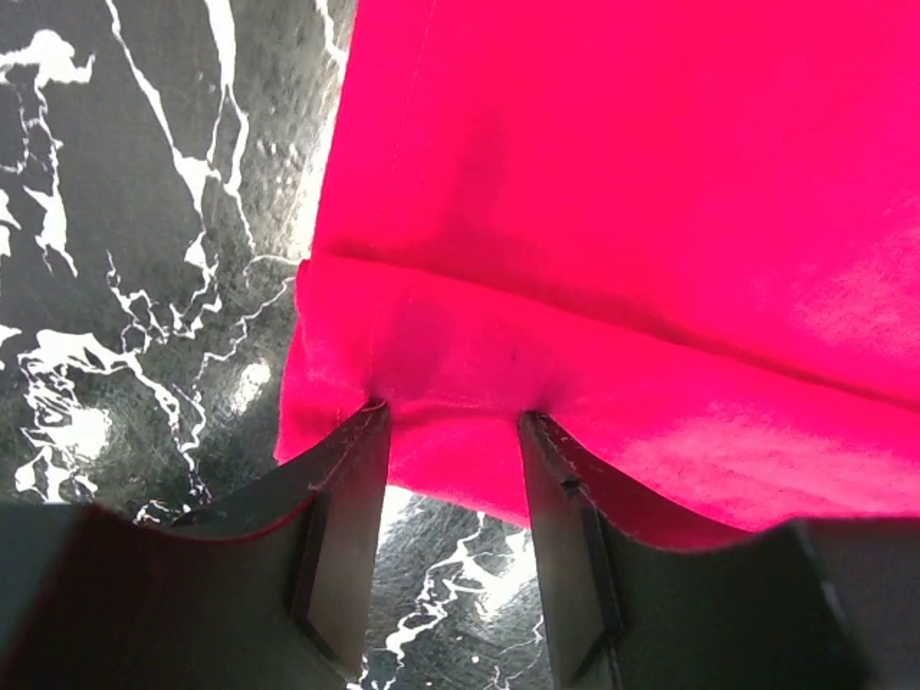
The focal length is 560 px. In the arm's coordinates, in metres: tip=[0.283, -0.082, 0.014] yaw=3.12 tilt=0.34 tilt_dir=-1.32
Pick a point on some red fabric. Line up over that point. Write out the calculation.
Red fabric: pixel (627, 219)
Where the gripper would land: (454, 422)
Gap right in the image ≈ 0.037 m
Gap up in the image ≈ 0.057 m
Image right, in the arm's axes = (cos(yaw), sin(yaw)) = (cos(3.12), sin(3.12)) = (-1.000, 0.022)
Image up, in the arm's axes = (-sin(yaw), cos(yaw)) = (-0.022, -1.000)
Move = gap right × image right + gap up × image up = 0.037 × (-1.000, 0.022) + 0.057 × (-0.022, -1.000) = (-0.038, -0.056) m
Goal = tip + move = (0.283, -0.082) + (-0.038, -0.056) = (0.245, -0.138) m
Length of the move = √((-0.038)² + (-0.056)²) = 0.068 m
Lined up before moving (within 0.02 m)? 0.068 ≥ 0.02, so no
